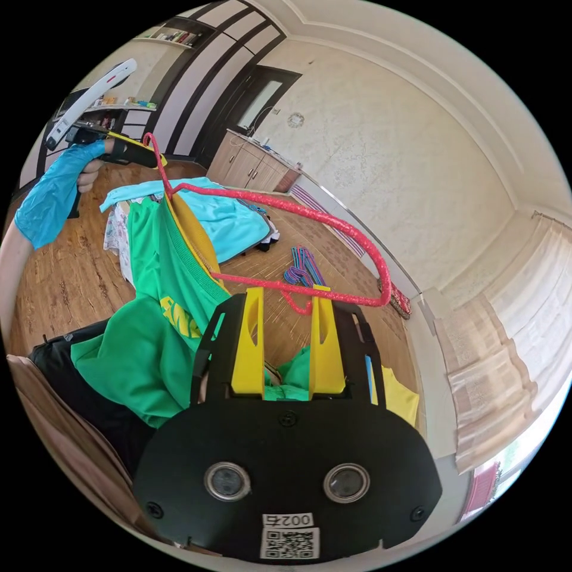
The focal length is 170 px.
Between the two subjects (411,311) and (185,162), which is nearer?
(411,311)

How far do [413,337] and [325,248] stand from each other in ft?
5.596

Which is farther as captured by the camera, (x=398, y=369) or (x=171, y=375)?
(x=398, y=369)

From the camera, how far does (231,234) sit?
75.5 centimetres

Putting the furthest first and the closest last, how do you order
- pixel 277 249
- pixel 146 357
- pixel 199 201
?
1. pixel 277 249
2. pixel 199 201
3. pixel 146 357

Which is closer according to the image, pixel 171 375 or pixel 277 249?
pixel 171 375

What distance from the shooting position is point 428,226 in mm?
1911

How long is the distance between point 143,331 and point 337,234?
2554 millimetres

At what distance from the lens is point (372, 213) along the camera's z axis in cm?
220.1

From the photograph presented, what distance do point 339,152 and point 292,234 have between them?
183.1 centimetres

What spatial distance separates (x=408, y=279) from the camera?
237.3 centimetres

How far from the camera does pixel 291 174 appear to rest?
209.9 cm

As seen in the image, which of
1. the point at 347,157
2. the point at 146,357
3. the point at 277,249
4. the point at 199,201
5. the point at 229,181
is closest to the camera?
the point at 146,357

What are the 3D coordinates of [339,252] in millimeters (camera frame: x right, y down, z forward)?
(655, -473, 2050)

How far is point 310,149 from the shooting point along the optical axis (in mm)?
2091

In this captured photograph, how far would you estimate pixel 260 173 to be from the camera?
2.064 meters

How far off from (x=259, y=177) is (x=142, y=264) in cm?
226.5

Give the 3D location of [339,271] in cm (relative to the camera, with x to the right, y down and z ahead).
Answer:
(50.7, -17.0, 158.4)

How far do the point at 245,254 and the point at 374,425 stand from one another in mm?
867

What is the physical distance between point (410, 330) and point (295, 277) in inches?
84.52

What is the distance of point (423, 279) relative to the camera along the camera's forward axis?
7.455ft

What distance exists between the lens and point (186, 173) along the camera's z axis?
2.335 m

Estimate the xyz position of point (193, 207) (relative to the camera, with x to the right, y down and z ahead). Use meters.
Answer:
(-0.475, -0.410, 0.705)
